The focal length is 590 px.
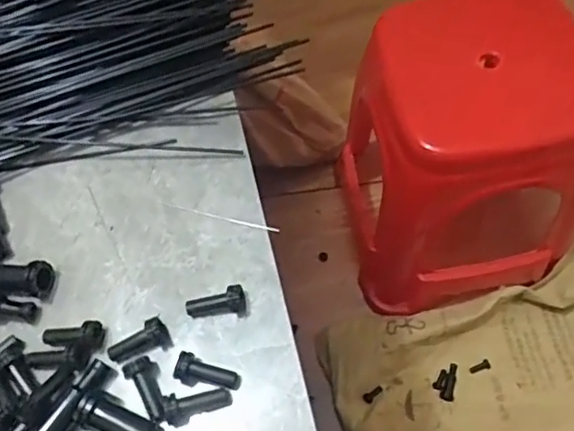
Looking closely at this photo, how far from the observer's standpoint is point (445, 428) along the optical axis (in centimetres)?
110.1

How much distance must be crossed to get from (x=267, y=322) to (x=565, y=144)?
0.61m

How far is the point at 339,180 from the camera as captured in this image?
136.4 cm

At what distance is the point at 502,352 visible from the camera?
3.861ft

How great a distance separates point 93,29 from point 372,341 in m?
0.84

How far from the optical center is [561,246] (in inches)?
43.79

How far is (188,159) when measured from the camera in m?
0.45

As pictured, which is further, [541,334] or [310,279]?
[310,279]

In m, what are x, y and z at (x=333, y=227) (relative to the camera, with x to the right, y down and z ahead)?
(0.110, 0.027, 1.367)

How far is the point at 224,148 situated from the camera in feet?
1.47

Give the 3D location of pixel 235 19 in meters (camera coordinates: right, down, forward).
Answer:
(-0.043, -0.164, 0.490)

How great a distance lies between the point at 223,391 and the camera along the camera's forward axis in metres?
0.36

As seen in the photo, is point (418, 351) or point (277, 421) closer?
point (277, 421)

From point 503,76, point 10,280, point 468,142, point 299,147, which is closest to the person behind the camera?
point 10,280

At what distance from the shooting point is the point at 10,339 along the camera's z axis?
0.39m

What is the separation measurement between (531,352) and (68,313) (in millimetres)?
1021

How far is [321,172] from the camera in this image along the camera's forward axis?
1.45 meters

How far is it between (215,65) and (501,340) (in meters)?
0.94

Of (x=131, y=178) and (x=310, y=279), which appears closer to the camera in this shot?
(x=131, y=178)

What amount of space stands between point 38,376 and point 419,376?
2.989 feet

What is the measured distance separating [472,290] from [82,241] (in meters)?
0.89

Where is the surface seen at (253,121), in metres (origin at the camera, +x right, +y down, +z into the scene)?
(-0.066, -0.189, 1.172)

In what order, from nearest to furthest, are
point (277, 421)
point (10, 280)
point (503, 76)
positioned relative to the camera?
1. point (277, 421)
2. point (10, 280)
3. point (503, 76)
